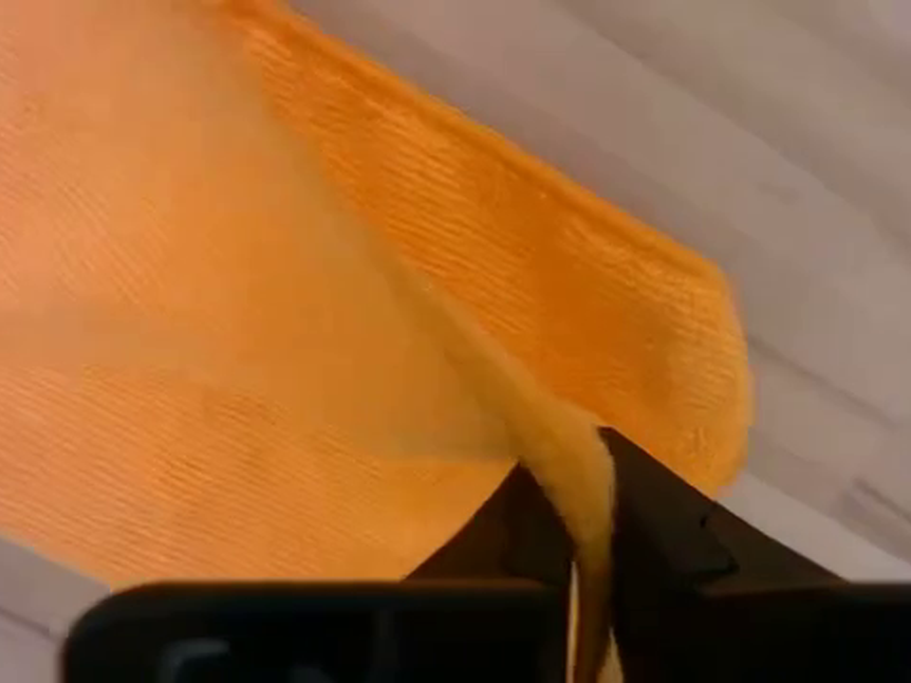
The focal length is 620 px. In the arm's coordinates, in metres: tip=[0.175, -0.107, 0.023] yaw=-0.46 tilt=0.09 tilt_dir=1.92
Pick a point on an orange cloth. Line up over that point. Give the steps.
Orange cloth: pixel (213, 416)
Going straight down, the gripper lands at: (589, 388)
Error right in the image ≈ -0.088 m
Error up in the image ≈ -0.009 m
Image right, in the arm's axes = (cos(yaw), sin(yaw)) = (cos(-0.46), sin(-0.46)) = (0.896, -0.444)
Image up, in the arm's axes = (-sin(yaw), cos(yaw)) = (0.444, 0.896)
Move = error right × image right + error up × image up = -0.088 × (0.896, -0.444) + (-0.009) × (0.444, 0.896) = (-0.083, 0.031) m
Goal = tip + move = (0.175, -0.107) + (-0.083, 0.031) = (0.092, -0.076) m
Length of the move = √((-0.083)² + 0.031²) = 0.089 m
Already lined up (within 0.02 m)? 0.089 ≥ 0.02, so no
